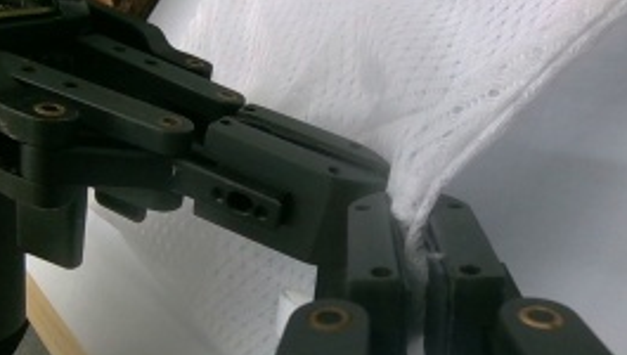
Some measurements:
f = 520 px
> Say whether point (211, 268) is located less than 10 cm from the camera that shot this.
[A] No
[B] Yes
[A]
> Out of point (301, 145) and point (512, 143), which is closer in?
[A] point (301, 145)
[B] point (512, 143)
[A]
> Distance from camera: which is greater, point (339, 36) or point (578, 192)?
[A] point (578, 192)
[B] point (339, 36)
[B]
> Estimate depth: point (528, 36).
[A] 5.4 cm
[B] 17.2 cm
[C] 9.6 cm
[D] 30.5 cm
[B]
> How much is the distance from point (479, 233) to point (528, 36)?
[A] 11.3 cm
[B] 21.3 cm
[A]
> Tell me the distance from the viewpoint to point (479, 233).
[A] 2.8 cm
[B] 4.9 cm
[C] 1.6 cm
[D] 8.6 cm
[D]
